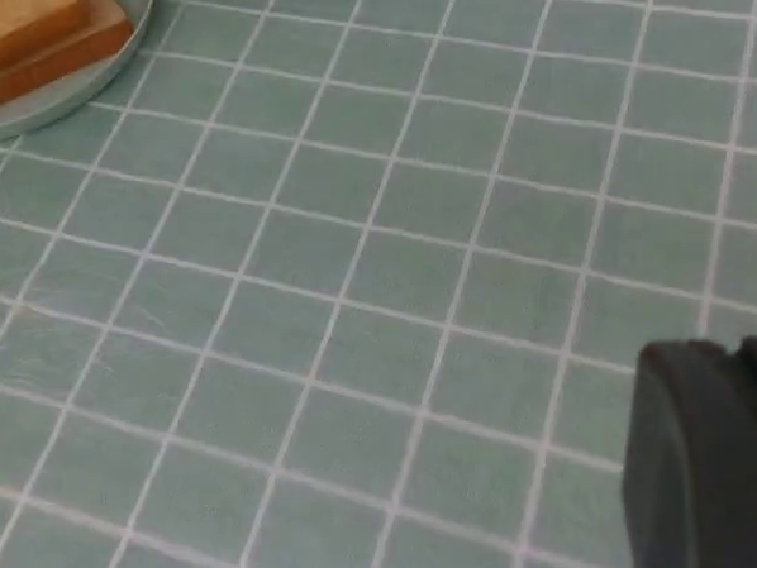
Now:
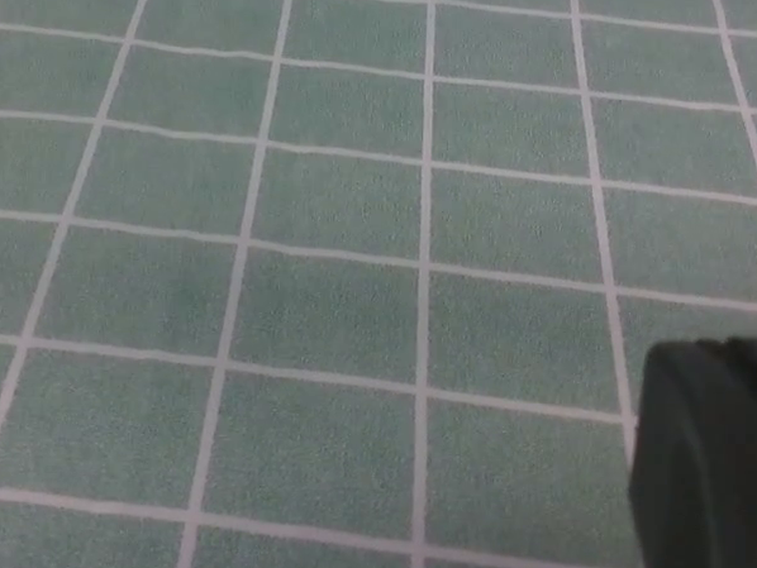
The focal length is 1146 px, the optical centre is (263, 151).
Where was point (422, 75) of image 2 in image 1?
[726, 145]
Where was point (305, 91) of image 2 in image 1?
[636, 156]
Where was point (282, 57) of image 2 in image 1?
[622, 127]
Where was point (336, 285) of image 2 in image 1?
[641, 303]
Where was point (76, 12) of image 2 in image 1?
[480, 86]
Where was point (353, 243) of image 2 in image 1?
[656, 275]
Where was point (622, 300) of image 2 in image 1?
out of view
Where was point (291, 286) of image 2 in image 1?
[611, 302]
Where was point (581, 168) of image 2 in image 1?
out of view
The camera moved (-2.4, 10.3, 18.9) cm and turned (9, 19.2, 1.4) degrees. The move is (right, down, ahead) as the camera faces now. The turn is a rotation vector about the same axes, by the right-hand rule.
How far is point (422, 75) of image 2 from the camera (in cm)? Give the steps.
Same point in image 1: (726, 145)
Lens distortion: small
Without the rotation = (726, 145) rotated by (-9, -19.2, -1.4) degrees = (323, 316)
Parallax in y = 316 - 75 = 241 px
Pixels from centre = 316 - 151 = 165 px
Depth = (focal length × move down - pixels from centre × move ahead) / parallax = (1146 × 10.3 - 165 × 18.9) / 241 = (11803.8 - 3118.5) / 241 = 8685.3 / 241 = 36.0 cm
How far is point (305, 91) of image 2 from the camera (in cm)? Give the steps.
Same point in image 1: (636, 156)
Lens distortion: small
Without the rotation = (636, 156) rotated by (-9, -19.2, -1.4) degrees = (243, 330)
Parallax in y = 330 - 91 = 239 px
Pixels from centre = 330 - 151 = 179 px
Depth = (focal length × move down - pixels from centre × move ahead) / parallax = (1146 × 10.3 - 179 × 18.9) / 239 = (11803.8 - 3383.1) / 239 = 8420.7 / 239 = 35.2 cm
